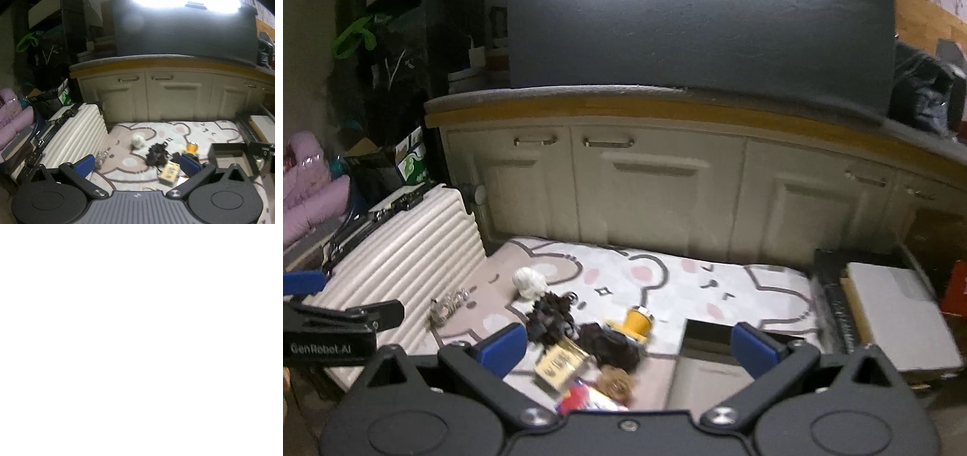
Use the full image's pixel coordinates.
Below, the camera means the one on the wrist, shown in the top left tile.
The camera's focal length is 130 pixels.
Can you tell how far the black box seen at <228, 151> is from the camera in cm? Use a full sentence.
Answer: The estimated depth of the black box seen at <228, 151> from the camera is 43.9 cm.
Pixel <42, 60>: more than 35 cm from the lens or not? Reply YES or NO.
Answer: YES
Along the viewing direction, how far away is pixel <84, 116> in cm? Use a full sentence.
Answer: Measured from the camera, pixel <84, 116> is 48.6 cm away.
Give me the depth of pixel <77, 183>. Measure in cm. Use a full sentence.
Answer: Seen from the camera, pixel <77, 183> lies at a depth of 6.6 cm.
